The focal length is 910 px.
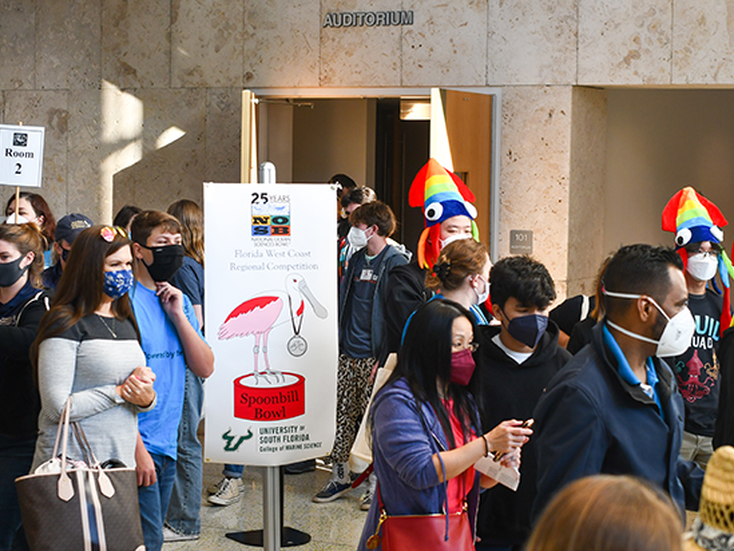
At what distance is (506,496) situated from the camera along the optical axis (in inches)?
116

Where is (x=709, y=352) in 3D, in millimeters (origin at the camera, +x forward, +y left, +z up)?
(4301, -1625, -365)

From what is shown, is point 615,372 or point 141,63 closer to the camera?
point 615,372

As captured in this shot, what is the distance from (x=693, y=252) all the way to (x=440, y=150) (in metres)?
2.56

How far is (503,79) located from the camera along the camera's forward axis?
7362 millimetres

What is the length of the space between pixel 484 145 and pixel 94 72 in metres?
3.67

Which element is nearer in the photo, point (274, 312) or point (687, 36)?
point (274, 312)

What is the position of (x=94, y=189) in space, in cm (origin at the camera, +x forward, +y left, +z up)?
(843, 252, 80)

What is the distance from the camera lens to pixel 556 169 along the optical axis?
7.26m

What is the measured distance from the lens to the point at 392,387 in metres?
2.57

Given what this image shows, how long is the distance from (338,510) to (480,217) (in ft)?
9.82

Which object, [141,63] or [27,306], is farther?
[141,63]

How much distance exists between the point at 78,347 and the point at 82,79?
595 cm

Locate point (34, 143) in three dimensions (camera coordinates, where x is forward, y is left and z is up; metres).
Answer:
(5.63, 2.05, 0.81)

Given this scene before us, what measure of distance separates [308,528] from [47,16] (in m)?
5.78

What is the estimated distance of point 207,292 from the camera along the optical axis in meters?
3.86

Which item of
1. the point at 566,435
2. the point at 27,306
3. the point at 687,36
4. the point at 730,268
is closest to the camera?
the point at 566,435

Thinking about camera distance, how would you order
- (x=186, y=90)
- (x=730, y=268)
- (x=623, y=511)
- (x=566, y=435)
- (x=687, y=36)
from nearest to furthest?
(x=623, y=511)
(x=566, y=435)
(x=730, y=268)
(x=687, y=36)
(x=186, y=90)

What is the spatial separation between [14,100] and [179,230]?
5653mm

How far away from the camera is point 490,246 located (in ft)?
24.3

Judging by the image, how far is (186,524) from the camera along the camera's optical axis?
4734 millimetres

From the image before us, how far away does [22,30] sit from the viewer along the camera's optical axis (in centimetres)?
851

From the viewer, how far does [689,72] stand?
6.92 meters
